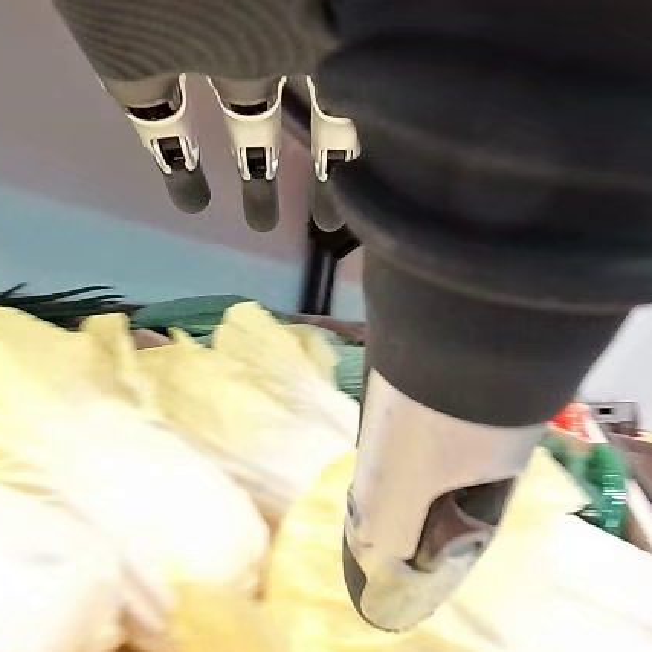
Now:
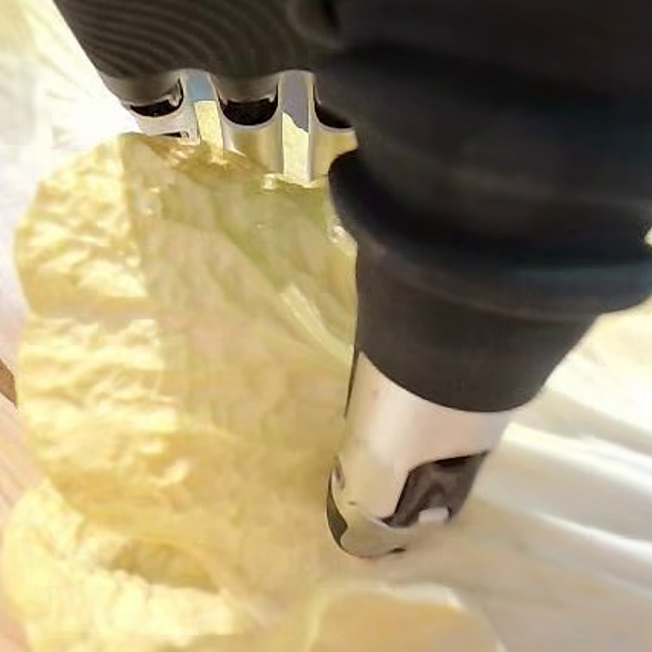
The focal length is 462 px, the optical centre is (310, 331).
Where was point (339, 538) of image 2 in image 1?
on the gripper
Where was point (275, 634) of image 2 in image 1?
out of view
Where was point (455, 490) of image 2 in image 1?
on the gripper
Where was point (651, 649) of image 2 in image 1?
out of view
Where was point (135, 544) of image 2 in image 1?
out of view
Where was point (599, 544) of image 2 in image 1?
out of view
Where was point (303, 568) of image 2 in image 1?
out of view
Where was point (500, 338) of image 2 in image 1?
on the gripper
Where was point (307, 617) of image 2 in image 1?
out of view
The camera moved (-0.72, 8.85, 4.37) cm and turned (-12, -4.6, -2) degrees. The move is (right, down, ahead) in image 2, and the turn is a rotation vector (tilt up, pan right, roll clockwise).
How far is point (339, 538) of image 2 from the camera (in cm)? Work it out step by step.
Match in image 1: it moves with the camera, so can't triangulate
Estimated depth ≈ 10.3 cm
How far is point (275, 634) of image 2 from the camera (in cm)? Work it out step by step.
Match in image 1: out of view, so can't triangulate
Estimated depth ≈ 10.3 cm
